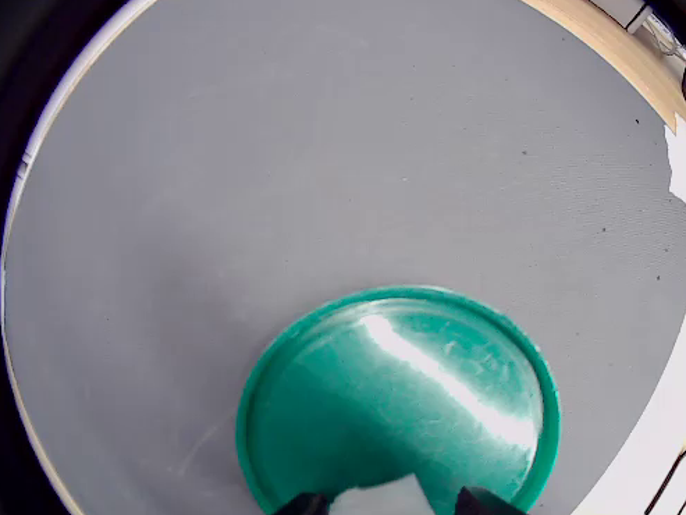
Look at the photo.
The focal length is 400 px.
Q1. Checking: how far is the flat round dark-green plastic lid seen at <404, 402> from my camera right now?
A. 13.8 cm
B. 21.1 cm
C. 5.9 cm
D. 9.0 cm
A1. D

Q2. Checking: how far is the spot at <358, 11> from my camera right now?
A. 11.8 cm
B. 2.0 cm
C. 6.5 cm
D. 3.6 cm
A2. A

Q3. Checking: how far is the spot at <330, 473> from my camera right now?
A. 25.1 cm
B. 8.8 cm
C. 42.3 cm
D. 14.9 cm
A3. B

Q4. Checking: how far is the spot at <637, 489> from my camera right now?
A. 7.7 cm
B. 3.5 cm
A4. A

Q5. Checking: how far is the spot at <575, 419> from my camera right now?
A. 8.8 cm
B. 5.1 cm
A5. A

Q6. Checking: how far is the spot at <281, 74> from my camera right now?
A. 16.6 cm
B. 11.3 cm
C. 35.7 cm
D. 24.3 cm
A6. B

